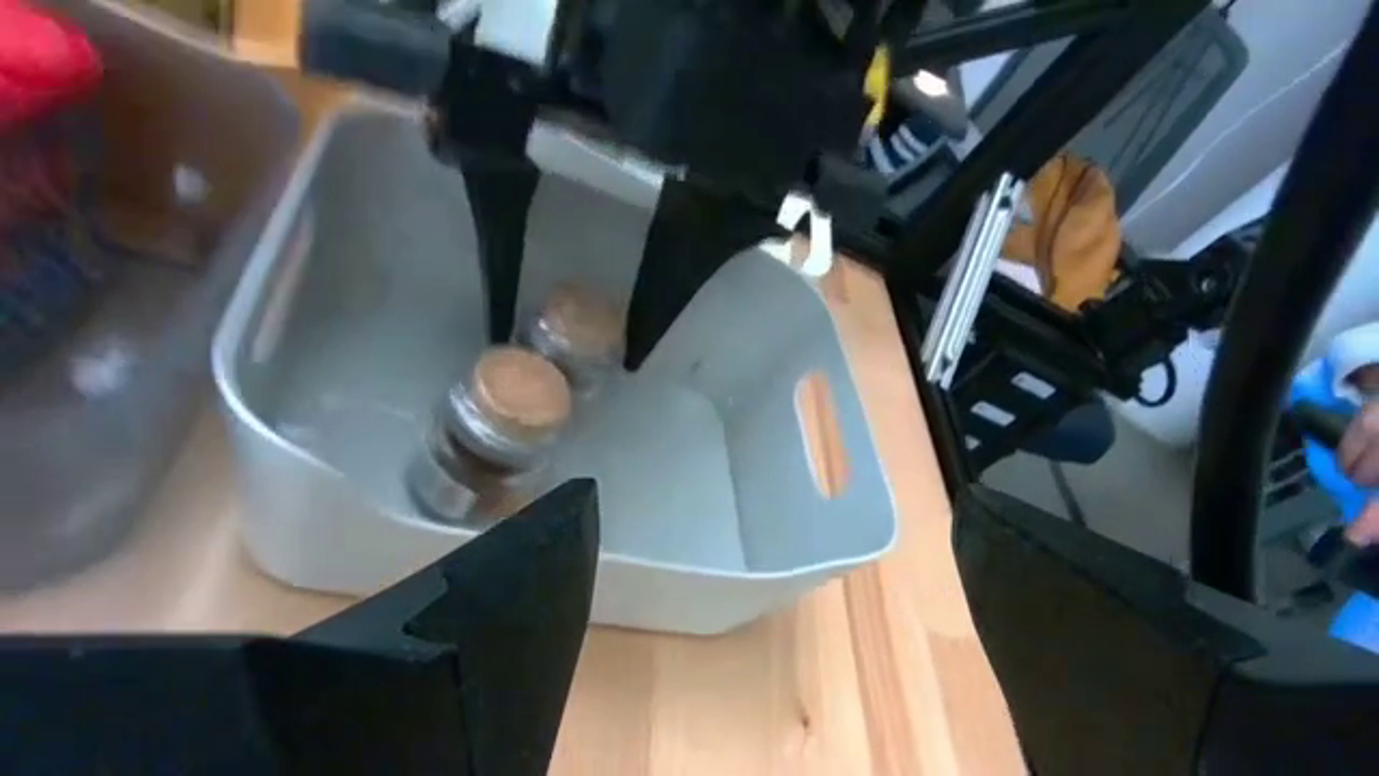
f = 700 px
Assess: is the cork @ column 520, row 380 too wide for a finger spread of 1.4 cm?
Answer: yes
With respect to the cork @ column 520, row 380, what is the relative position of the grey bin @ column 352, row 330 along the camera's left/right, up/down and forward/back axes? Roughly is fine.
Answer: left by 7 cm, up by 2 cm, forward by 5 cm
